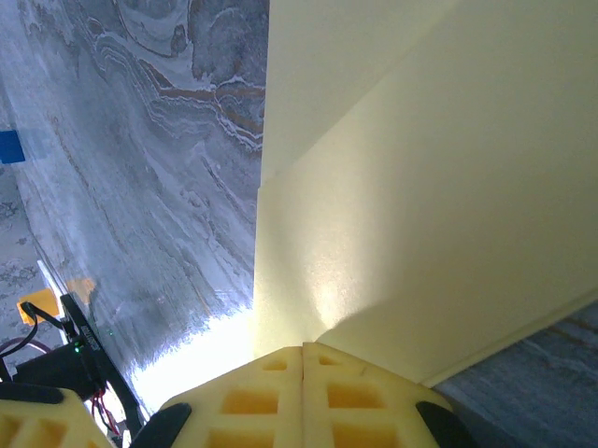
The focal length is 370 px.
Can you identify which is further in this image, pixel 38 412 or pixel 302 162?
pixel 38 412

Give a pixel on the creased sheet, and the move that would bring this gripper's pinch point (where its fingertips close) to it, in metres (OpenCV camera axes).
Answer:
(420, 186), offset (0.018, -0.042, -0.035)

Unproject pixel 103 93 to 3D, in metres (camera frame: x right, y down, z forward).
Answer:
(-0.083, -0.055, 0.153)

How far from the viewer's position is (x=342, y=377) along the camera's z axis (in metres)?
0.073

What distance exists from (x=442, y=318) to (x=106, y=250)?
0.728ft

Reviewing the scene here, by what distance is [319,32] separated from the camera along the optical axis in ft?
0.211

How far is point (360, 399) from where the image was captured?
0.072 meters

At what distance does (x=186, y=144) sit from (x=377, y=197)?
0.230 ft

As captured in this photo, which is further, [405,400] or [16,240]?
[16,240]

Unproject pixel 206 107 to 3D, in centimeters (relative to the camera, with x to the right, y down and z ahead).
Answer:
(-2.5, -3.1, 9.8)

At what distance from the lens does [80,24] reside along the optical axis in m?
0.149

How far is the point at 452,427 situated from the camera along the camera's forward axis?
0.056m

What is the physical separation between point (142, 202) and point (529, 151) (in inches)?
5.73

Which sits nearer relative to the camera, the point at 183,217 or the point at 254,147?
the point at 254,147

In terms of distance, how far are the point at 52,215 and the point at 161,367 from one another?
22.8cm

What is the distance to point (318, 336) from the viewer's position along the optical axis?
0.297 ft

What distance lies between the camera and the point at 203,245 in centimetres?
12.3

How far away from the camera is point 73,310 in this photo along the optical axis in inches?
16.19
